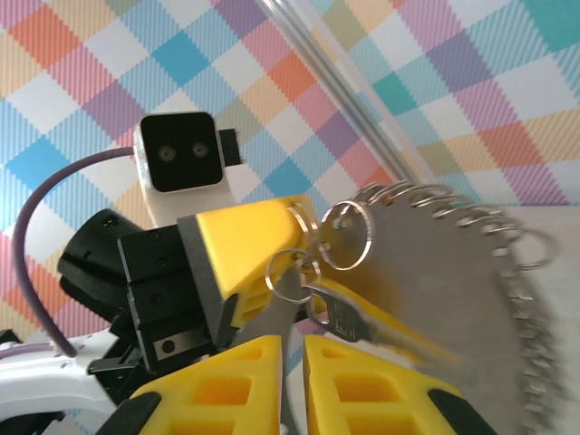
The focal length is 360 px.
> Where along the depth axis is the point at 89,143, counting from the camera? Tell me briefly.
Its depth is about 69.5 cm.
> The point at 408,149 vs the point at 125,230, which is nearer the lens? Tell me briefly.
The point at 125,230 is in front.
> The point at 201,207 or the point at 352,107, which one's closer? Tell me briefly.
Pretty sure it's the point at 201,207.
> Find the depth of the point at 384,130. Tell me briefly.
About 86.6 cm.
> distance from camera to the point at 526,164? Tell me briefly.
I'd estimate 62.7 cm.
